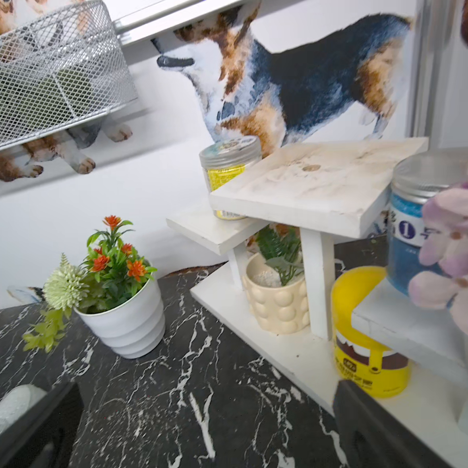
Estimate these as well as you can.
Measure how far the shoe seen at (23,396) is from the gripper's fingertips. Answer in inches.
16.3in
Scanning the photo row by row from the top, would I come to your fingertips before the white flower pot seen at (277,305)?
no
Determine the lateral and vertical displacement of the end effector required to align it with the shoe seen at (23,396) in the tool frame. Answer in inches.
left by 10.3in, down by 10.4in
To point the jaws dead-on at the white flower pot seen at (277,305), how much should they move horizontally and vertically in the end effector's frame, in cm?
right by 9.1cm, down by 13.9cm
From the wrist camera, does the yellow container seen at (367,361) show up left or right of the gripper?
right
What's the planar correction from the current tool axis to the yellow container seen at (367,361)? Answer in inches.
right by 6.0in, down by 4.8in
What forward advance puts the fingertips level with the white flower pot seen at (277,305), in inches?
8.6in
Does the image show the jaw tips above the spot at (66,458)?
yes
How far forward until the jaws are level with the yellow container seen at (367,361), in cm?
11.9cm
